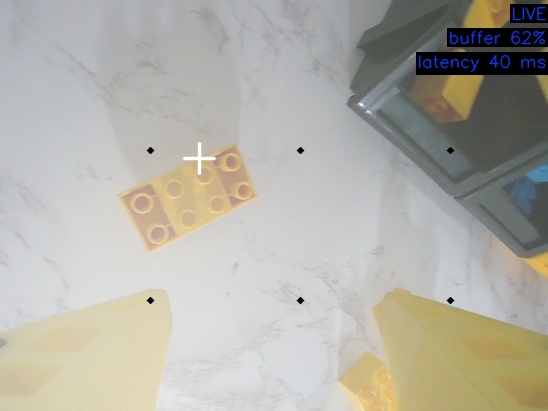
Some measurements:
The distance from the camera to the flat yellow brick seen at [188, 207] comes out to 17 cm.
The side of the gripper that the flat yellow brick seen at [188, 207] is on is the left.
